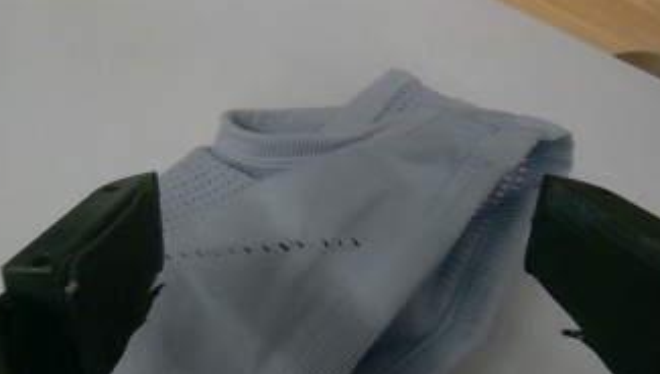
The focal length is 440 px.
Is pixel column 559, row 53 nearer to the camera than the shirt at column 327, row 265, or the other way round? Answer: The shirt at column 327, row 265
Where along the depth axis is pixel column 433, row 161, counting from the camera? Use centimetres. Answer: 14.1 cm
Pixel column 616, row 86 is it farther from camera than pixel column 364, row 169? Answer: Yes
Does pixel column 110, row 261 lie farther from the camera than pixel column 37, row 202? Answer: No
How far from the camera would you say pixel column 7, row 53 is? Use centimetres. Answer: 25.3 cm
